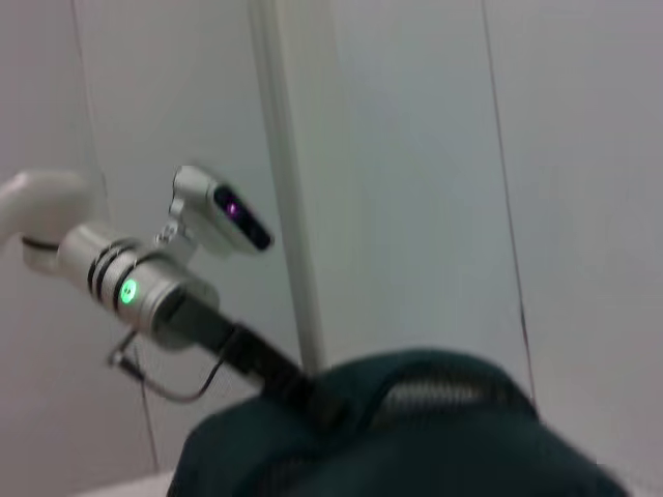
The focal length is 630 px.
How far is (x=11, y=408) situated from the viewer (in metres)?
1.416

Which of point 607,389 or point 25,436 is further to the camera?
point 25,436

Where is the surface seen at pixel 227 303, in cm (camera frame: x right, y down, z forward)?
(-26.5, 12.8, 149.3)

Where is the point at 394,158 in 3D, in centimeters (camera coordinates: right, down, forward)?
(7.5, -12.3, 84.2)

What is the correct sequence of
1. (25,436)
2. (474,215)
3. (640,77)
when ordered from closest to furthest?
(640,77) < (474,215) < (25,436)

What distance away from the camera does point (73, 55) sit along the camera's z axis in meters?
1.414

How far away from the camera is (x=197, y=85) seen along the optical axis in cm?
144.8

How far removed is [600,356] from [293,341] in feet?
3.453

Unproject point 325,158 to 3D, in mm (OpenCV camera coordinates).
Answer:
(-24, -174, 1189)

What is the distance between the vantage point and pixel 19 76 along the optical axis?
4.574 ft

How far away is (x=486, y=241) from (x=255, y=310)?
0.924m

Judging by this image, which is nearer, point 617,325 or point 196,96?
point 617,325

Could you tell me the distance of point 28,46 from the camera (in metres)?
1.392

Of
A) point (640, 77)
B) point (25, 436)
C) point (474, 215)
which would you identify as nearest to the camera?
point (640, 77)

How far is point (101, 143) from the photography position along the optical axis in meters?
1.429

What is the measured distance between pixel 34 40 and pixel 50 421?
0.855 metres

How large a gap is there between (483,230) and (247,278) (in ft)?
2.995

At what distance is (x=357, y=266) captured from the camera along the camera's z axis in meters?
1.099

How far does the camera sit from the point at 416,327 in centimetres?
87.7

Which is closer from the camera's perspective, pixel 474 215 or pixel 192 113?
pixel 474 215

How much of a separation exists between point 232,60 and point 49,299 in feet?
2.256

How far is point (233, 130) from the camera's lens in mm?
1475

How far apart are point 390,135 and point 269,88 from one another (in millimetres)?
717
